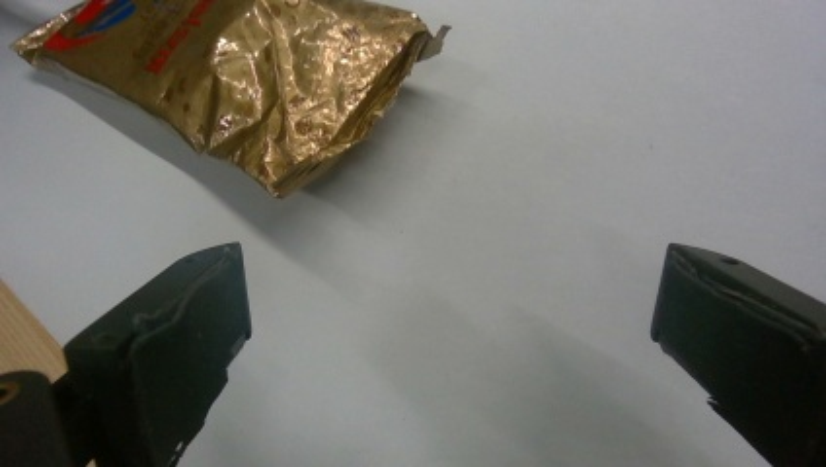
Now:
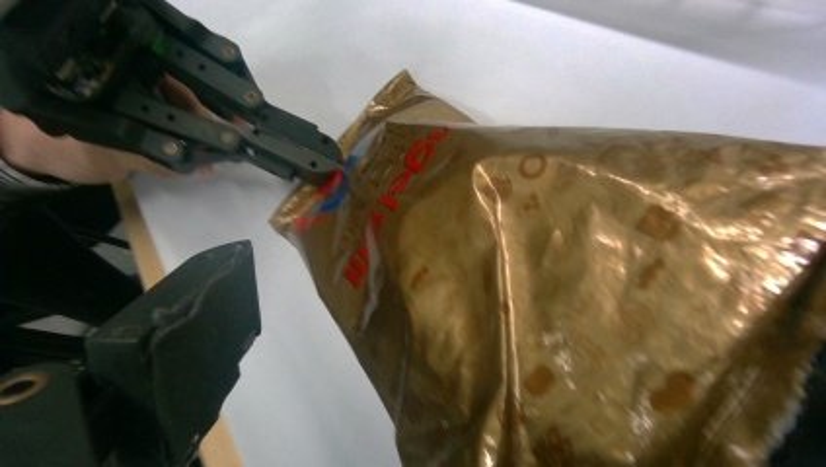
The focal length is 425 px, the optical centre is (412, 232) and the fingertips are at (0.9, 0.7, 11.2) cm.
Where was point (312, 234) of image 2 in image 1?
[86, 50]
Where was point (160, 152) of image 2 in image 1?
out of view
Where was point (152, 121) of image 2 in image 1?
out of view
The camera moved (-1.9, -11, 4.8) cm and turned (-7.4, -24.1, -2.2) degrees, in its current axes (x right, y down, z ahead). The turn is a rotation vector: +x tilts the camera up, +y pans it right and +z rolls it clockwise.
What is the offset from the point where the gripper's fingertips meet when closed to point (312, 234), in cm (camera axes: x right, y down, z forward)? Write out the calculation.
Same point in image 1: (86, 50)
Lens distortion: small
Without the rotation = (86, 50) rotated by (7.4, 24.1, 2.2) degrees = (307, 15)
Parallax in y = 15 − 234 = -219 px
Pixels from centre = 15 − 232 = -217 px
Depth = (focal length × move down − pixels from centre × move ahead) ÷ parallax = (425 × (-11) − (-217) × 4.8) ÷ (-219) = (-4675 − (-1041.6)) ÷ (-219) = -3633.4 ÷ (-219) = 16.6 cm
Right of the camera = (x − centre x) × depth ÷ focal length = (312 − 412) × 16.6 ÷ 425 = -3.9 cm
Down from the camera = (y − centre y) × depth ÷ focal length = (234 − 232) × 16.6 ÷ 425 = 0.1 cm
From the fingertips = (right, down, depth) − fingertips = (-3.9, 0.1, 16.6) − (0.9, 0.7, 11.2) = (-4.8, -0.6, 5.4) cm
Between the fingers? no
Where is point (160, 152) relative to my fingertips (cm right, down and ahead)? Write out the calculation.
Same point in image 1: out of view, so can't triangulate
Estimated depth ≈ 16.7 cm
Right of the camera = (x − centre x) × depth ÷ focal length = (160 − 412) × 16.7 ÷ 425 = -9.9 cm
Down from the camera = (y − centre y) × depth ÷ focal length = (152 − 232) × 16.7 ÷ 425 = -3.1 cm
From the fingertips = (right, down, depth) − fingertips = (-9.9, -3.1, 16.7) − (0.9, 0.7, 11.2) = (-10.8, -3.8, 5.5) cm
Between the fingers? no
